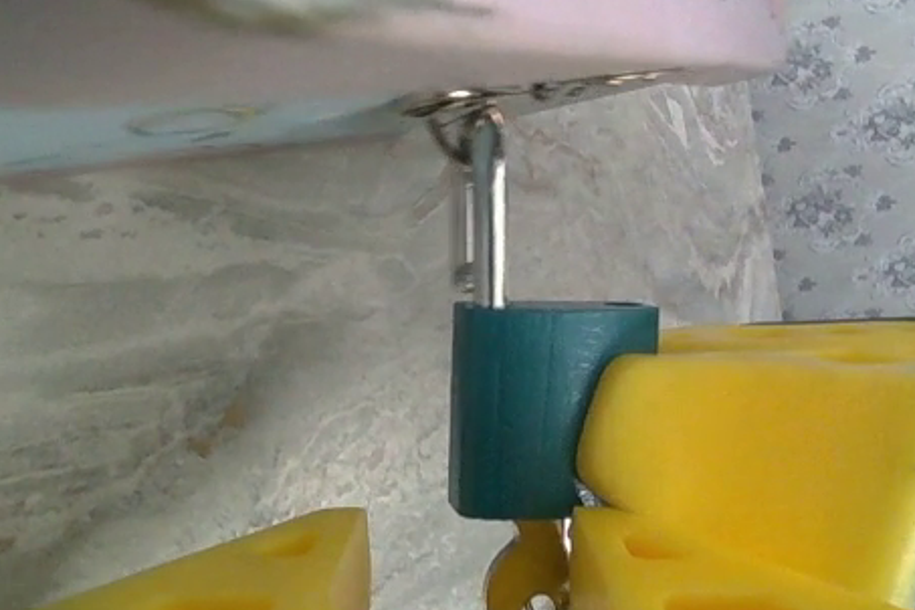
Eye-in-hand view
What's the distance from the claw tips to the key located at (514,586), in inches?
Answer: 0.5 in in a straight line.
